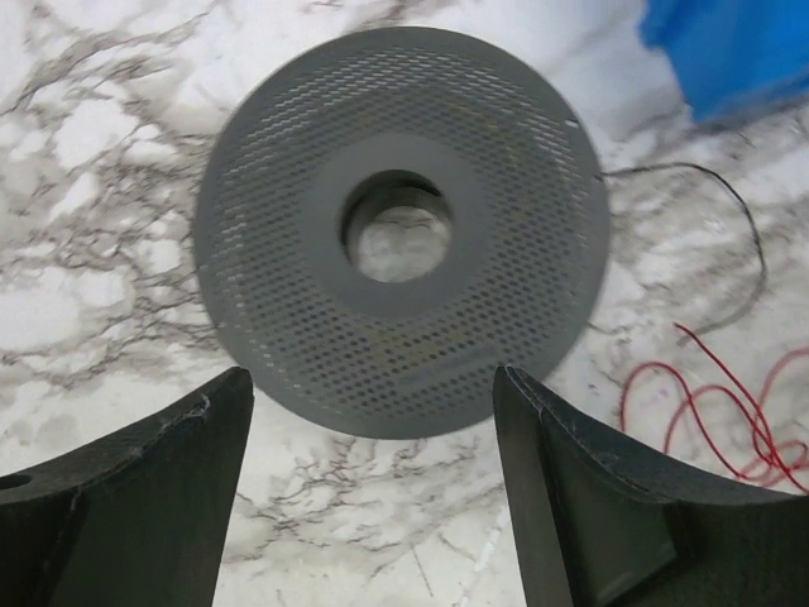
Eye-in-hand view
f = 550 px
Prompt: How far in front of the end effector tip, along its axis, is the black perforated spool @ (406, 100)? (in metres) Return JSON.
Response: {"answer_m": 0.165}

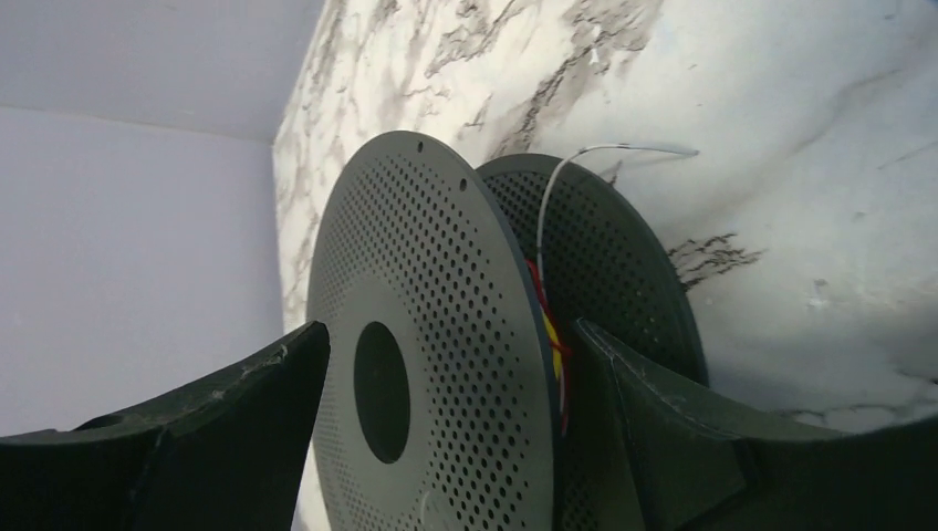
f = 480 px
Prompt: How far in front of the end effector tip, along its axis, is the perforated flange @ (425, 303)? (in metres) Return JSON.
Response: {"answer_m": 0.010}

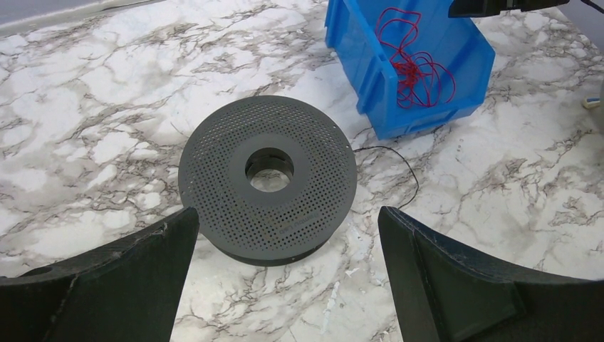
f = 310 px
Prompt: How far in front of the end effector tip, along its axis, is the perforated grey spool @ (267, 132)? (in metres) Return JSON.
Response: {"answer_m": 0.192}

